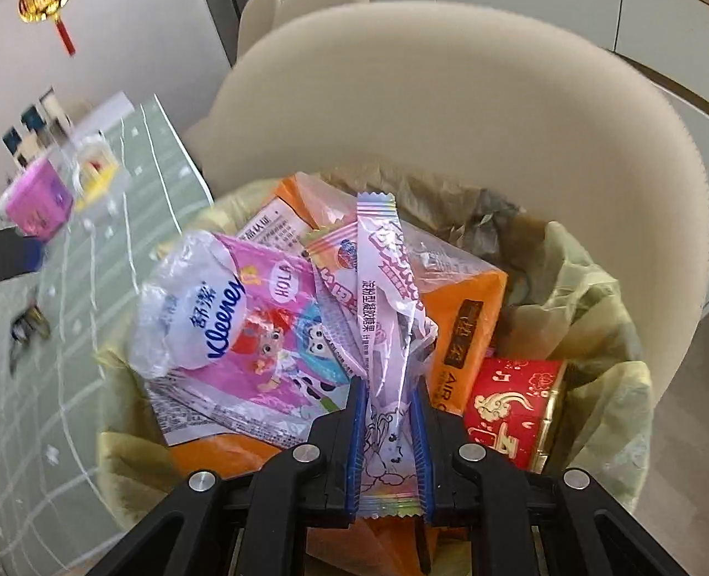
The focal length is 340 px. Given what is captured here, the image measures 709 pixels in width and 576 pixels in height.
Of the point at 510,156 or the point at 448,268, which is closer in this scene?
the point at 448,268

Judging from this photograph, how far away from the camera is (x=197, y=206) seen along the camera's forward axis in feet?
0.829

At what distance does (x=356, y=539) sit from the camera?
0.287ft

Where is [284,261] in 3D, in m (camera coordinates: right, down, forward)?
(-0.026, -0.010, 0.123)

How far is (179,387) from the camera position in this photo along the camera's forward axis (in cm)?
10.8

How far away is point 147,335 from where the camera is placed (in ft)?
0.367

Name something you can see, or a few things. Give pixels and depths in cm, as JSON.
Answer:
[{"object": "orange box", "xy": [468, 330], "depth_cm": 11.7}, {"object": "yellow-green bag", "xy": [595, 286], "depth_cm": 11.1}, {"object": "long pink candy wrapper", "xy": [385, 286], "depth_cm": 11.1}, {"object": "red box", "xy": [512, 401], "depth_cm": 10.6}, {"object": "Kleenex pack", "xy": [203, 308], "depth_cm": 11.5}]

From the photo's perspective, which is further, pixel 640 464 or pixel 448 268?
pixel 448 268

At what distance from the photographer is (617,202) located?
0.357 feet

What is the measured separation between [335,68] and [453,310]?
0.157 m

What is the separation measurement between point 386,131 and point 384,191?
0.035 m

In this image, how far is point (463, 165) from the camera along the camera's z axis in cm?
16.2

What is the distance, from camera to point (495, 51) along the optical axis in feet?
0.400

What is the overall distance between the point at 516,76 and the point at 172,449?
0.215 meters

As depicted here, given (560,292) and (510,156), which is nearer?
(560,292)

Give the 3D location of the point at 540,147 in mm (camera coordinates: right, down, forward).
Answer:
(83, -66, 129)

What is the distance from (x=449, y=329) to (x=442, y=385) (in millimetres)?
20

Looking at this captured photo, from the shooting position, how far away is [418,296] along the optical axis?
109 mm
